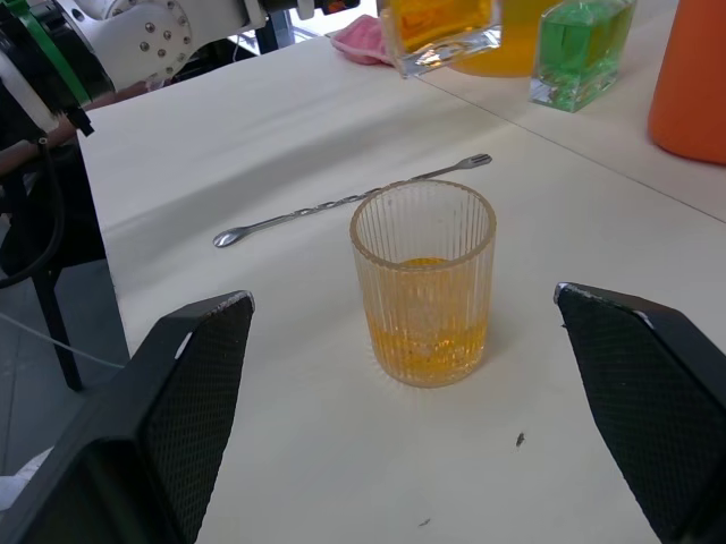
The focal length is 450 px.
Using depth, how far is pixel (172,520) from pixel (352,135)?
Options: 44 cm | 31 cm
44 cm
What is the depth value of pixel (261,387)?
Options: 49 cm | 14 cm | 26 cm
26 cm
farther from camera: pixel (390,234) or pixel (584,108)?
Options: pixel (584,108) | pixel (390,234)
pixel (584,108)
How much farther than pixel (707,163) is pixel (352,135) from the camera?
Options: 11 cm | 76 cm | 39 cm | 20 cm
11 cm
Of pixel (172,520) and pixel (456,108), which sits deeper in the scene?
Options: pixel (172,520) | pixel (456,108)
pixel (456,108)
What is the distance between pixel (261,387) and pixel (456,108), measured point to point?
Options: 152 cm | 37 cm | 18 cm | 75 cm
37 cm
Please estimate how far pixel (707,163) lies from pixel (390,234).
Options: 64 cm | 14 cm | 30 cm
30 cm
